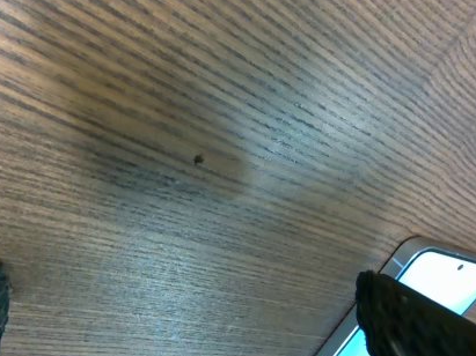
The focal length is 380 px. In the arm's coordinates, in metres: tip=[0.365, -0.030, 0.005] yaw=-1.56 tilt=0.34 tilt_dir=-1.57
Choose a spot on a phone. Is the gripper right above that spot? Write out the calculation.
Phone: pixel (448, 273)
Going straight down, the gripper lands at: (166, 244)
Gap right in the picture ≈ 0.125 m
Gap up in the picture ≈ -0.043 m
Picture right, in the arm's axes = (cos(yaw), sin(yaw)) = (cos(-1.56), sin(-1.56)) = (0.011, -1.000)
Picture up, in the arm's axes = (-sin(yaw), cos(yaw)) = (1.000, 0.011)
Move = gap right · picture right + gap up · picture up = 0.125 · (0.011, -1.000) + (-0.043) · (1.000, 0.011) = (-0.042, -0.125) m
Target = tip + move = (0.365, -0.030) + (-0.042, -0.125) = (0.323, -0.155) m
Distance to move = √((-0.042)² + (-0.125)²) = 0.132 m
Lined up (within 0.02 m)? 0.132 ≥ 0.02, so no
